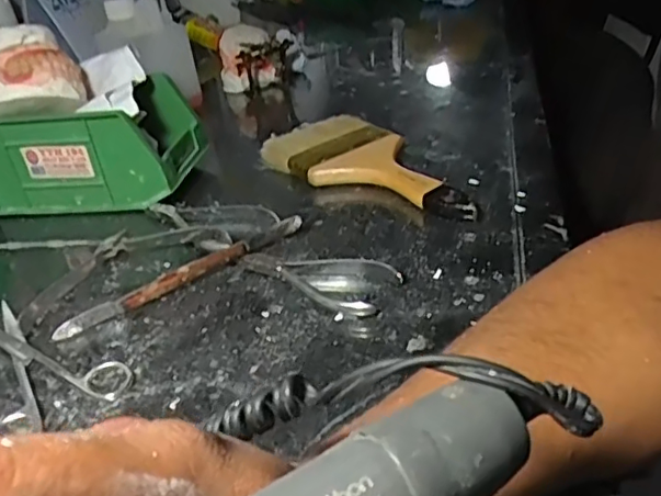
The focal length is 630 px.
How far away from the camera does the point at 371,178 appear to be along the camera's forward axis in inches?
20.20

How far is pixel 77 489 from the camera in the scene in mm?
108

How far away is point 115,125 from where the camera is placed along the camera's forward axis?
0.499 m

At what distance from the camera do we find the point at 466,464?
0.132 m

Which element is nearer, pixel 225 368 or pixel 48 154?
pixel 225 368

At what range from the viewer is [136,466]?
0.391 ft

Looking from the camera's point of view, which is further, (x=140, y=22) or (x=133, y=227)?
(x=140, y=22)

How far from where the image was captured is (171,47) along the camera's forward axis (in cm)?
72.0

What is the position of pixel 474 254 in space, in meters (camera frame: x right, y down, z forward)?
(0.096, 0.004, 0.416)

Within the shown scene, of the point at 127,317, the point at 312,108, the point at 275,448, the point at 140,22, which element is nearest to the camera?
the point at 275,448

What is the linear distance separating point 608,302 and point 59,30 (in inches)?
31.27

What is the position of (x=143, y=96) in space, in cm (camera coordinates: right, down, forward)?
(-17.0, -13.8, 58.1)

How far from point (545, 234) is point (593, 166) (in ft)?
3.999

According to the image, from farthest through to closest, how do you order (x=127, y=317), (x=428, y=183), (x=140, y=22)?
(x=140, y=22) > (x=428, y=183) > (x=127, y=317)

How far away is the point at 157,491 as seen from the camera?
0.395 ft

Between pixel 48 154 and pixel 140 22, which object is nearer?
pixel 48 154

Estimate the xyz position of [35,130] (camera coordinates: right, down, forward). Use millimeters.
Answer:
(-235, -94, 514)

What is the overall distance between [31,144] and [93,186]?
5.7cm

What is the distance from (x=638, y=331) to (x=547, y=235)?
18.6 cm

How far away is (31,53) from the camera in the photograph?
514mm

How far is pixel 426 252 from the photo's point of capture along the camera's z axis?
0.418 metres

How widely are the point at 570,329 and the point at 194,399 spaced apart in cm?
19.4

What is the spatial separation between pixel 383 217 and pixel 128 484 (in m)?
0.367
